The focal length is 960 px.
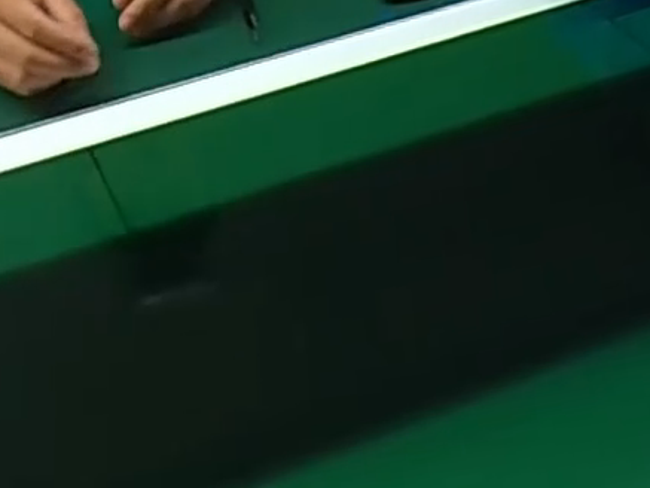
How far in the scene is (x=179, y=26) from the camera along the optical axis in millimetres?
758

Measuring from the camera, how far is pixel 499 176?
732 millimetres

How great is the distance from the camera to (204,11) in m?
0.77

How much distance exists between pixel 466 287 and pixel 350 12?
23.9cm

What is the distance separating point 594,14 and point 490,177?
0.18 meters

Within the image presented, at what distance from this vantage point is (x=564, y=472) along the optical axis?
487 millimetres

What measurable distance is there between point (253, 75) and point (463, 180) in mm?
179

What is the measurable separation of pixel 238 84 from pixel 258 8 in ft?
0.33

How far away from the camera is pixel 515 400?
0.55 metres

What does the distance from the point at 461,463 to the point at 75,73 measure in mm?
386

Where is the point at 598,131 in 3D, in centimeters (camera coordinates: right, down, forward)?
(20.1, -8.3, 70.3)

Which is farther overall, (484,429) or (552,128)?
(552,128)

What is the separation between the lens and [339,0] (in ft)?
2.56

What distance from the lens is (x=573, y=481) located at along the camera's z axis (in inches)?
18.89

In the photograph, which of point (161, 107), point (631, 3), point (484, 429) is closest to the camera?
point (484, 429)

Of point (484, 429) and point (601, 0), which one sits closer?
point (484, 429)

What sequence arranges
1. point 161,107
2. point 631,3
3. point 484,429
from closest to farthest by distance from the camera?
1. point 484,429
2. point 161,107
3. point 631,3

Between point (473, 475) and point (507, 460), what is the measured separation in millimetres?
21

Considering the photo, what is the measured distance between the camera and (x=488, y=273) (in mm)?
735

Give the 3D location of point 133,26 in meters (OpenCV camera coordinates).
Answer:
(-0.150, -0.170, 0.744)

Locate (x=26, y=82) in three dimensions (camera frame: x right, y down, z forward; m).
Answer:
(-0.213, -0.115, 0.678)

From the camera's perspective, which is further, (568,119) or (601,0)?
(601,0)

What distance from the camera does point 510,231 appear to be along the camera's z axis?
73.2 centimetres
